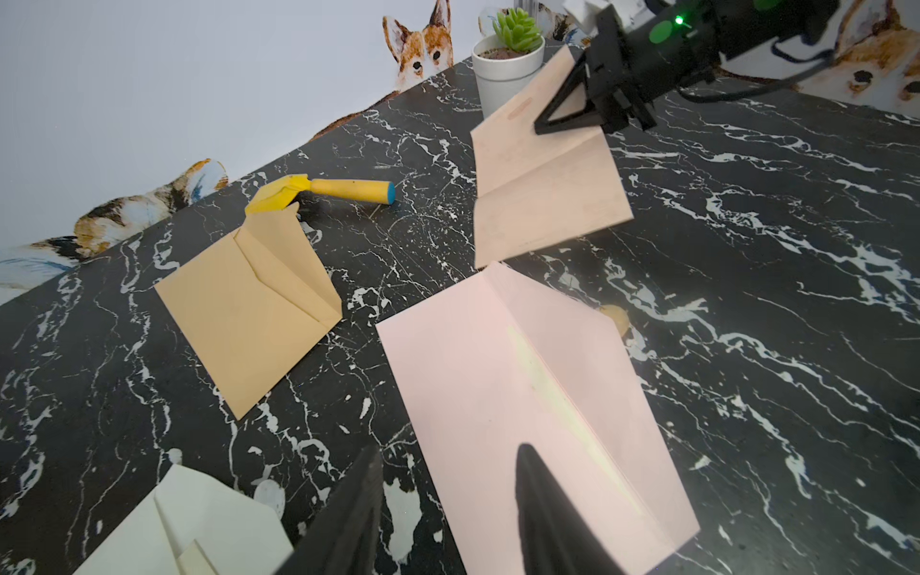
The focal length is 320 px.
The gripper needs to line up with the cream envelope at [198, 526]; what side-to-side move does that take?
6.6 in to the left.

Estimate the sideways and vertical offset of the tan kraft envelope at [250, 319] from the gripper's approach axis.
7.6 in to the left, then 3.3 in down.

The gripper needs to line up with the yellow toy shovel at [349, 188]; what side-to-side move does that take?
4.6 in to the left.

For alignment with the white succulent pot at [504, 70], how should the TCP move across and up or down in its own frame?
2.6 in to the right, then 4.9 in up.

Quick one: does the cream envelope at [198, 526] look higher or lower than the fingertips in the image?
Lower.

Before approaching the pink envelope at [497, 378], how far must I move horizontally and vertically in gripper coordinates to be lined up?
1.4 in to the right, then 3.4 in down.

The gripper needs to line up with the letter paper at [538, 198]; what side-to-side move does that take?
3.3 in to the right.

